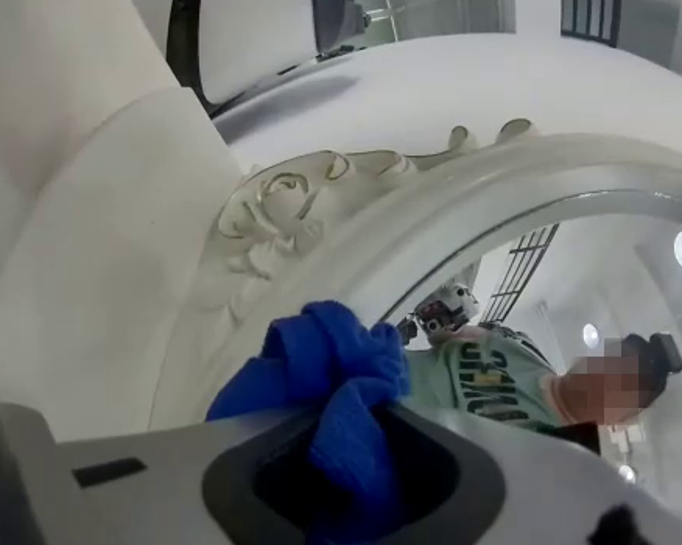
[request] how far the spot at (453, 239) from the blue cloth at (323, 388)
[reply] 113 mm.
[request] how far the spot at (513, 215) from the spot at (235, 231)
[reply] 213 mm.
[request] how far the spot at (394, 196) from the spot at (355, 418)
[reply] 127 mm.
[request] how far the spot at (544, 153) from the spot at (421, 425)
[reply] 196 mm.
[request] Give me the range from the camera to the spot at (453, 239).
[reply] 135 mm.
[request] depth of the spot at (394, 196)
[reply] 146 mm.
[request] Can you tell how far the blue cloth at (323, 388) is from the camera?
[reply] 98 mm.
[request] What's the depth of the spot at (544, 153) in this frame?
[reply] 128 mm.
